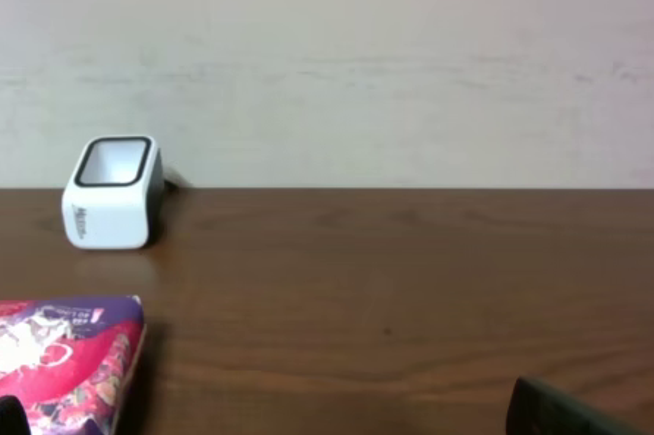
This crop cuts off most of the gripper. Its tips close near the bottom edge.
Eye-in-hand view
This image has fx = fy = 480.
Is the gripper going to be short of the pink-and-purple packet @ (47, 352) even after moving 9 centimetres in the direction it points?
yes
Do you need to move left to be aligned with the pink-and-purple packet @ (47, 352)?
yes
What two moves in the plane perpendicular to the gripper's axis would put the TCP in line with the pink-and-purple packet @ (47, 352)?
left 12.5 centimetres, then down 9.7 centimetres
